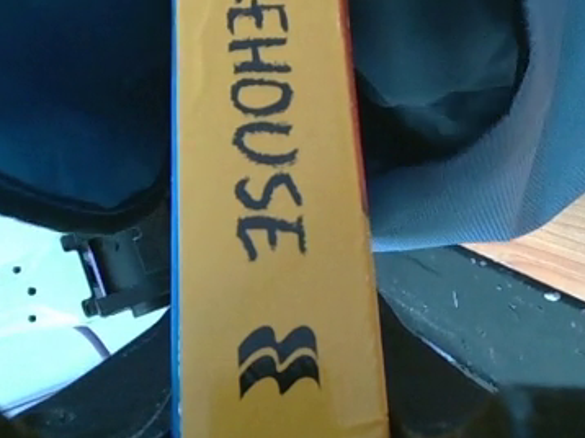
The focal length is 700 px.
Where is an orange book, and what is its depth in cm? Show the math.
Position in the image: (275, 304)
Edge pixels: (175, 165), (357, 153)
Span in the image = sqrt((357 - 175)^2 + (165 - 153)^2) = 182 px
Physical span ≈ 2.0 cm
Depth = focal length * physical span / span in the image = 700 * 2.0 / 182 = 7.7 cm
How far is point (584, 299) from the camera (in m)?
0.259
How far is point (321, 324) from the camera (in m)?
0.070
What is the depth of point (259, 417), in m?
0.068
